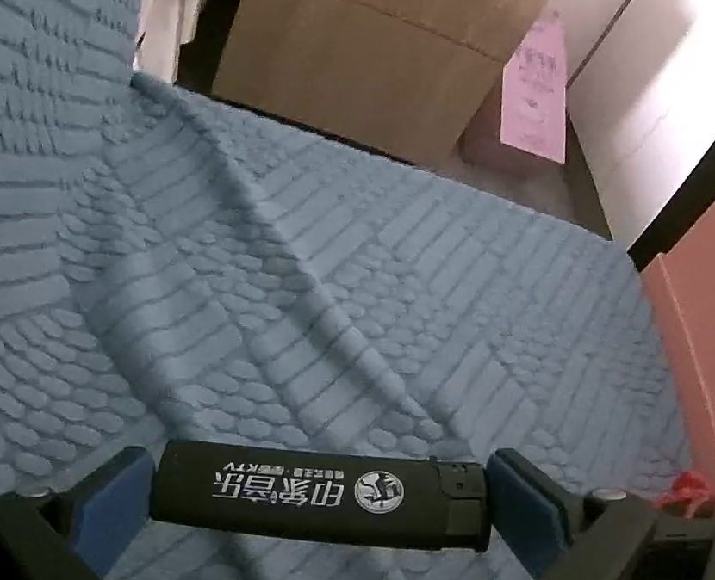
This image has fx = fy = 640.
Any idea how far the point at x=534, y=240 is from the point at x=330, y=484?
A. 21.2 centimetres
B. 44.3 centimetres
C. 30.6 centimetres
C. 30.6 centimetres
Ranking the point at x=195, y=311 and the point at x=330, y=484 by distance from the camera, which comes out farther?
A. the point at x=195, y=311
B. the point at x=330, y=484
A. the point at x=195, y=311
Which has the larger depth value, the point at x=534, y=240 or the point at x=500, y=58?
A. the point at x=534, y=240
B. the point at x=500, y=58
B. the point at x=500, y=58
